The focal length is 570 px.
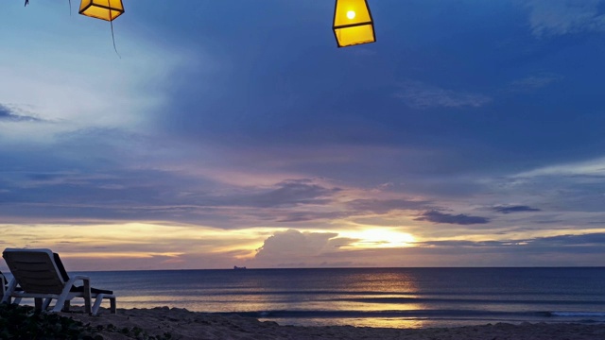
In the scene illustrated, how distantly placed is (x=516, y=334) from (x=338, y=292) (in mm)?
37273

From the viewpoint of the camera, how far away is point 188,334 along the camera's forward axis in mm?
7449

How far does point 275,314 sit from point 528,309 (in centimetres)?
1427

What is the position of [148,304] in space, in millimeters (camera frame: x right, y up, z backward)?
(-9834, -8623, -36781)

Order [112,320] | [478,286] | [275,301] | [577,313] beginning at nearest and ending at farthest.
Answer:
1. [112,320]
2. [577,313]
3. [275,301]
4. [478,286]

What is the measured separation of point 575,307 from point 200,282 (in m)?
48.4

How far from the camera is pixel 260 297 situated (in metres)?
42.8

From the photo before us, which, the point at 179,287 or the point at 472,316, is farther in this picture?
the point at 179,287

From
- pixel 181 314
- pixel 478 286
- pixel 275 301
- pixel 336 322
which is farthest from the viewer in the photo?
pixel 478 286

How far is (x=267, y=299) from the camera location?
40.5 meters

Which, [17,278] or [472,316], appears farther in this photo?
[472,316]

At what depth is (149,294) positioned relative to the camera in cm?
5025

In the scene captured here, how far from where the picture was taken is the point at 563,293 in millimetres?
45500

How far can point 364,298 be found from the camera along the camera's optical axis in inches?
1564

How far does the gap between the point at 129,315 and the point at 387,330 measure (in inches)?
252

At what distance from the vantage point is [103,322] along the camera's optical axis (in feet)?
21.5

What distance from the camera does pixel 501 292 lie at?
4450cm

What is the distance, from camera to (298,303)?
35.9 metres

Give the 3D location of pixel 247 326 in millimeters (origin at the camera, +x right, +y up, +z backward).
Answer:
(-941, -2661, -9773)

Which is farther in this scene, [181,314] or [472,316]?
[472,316]

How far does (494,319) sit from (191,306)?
19.2 metres

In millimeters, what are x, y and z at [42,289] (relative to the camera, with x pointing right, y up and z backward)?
(-3215, -1476, -7094)

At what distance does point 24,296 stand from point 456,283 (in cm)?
5558
